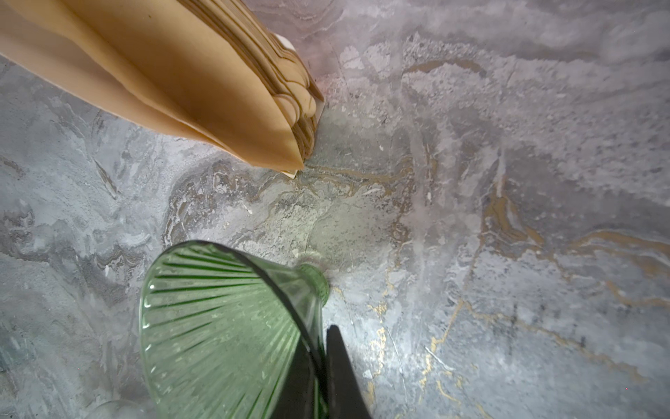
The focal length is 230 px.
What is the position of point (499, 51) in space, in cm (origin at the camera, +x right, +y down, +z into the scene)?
(8.9, -7.1, 11.5)

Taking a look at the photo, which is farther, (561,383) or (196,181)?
(196,181)

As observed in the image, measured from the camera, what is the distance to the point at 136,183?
229 mm

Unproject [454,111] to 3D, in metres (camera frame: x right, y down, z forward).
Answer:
(0.072, -0.046, 0.124)

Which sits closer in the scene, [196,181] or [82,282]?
[196,181]

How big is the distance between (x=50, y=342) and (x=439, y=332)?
0.495 metres

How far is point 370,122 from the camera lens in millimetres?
140

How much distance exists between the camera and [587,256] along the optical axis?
0.107m

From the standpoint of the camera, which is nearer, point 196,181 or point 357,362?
point 357,362

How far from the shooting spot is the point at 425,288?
0.441 ft

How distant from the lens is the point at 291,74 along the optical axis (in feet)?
0.383

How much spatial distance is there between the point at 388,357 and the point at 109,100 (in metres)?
0.184

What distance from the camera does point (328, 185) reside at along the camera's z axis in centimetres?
15.3

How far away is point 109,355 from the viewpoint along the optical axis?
0.267m

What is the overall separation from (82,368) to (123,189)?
23.7 centimetres

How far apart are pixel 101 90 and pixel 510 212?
0.606 ft

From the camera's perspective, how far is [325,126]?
151mm

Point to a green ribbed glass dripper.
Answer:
[217,318]
